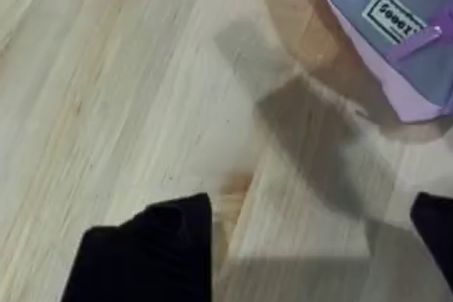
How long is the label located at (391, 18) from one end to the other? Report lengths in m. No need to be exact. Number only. 0.03
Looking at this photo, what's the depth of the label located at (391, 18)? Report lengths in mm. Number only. 278
